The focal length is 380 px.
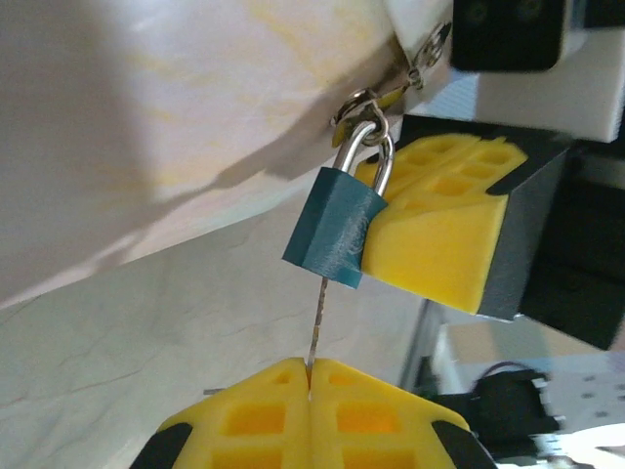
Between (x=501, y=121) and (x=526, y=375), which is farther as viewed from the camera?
(x=526, y=375)

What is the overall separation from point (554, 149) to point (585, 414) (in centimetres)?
39.3

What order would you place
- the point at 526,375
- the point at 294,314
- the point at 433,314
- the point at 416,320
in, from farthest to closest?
the point at 433,314, the point at 416,320, the point at 526,375, the point at 294,314

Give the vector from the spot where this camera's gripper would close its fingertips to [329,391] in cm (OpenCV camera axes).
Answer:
(0.4, -0.5, -1.9)

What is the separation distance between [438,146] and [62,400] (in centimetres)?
16.0

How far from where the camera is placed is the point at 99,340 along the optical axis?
0.154 metres

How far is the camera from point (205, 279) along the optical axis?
21.5cm

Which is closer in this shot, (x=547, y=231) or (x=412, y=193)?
(x=412, y=193)

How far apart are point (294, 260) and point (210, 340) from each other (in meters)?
0.139

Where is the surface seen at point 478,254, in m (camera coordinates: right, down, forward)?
(0.043, 0.005, 0.097)

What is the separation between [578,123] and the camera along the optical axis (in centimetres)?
13.6

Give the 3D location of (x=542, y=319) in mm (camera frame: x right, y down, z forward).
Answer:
(83, 29, 134)

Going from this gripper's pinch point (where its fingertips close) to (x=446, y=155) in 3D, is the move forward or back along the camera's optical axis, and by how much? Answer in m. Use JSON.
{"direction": "forward", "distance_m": 0.026}

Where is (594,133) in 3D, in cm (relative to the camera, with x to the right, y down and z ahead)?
(10.2, -3.6, 13.4)

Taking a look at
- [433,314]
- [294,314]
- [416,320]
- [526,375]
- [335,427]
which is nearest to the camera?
[335,427]

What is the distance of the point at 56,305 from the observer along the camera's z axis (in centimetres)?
14.3

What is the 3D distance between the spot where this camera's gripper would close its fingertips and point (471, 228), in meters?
0.055

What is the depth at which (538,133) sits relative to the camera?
12.6 centimetres

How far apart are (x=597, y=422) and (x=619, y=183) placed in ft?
1.223

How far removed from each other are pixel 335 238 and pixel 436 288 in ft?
0.101

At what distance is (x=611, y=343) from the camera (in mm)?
124

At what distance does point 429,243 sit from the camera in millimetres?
95

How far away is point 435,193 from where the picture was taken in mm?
101

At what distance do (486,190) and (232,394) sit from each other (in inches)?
3.09

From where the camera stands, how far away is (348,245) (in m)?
0.092

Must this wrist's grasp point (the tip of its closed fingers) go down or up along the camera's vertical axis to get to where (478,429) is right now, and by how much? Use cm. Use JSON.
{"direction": "down", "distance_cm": 17.6}

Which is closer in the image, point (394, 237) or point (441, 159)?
point (394, 237)
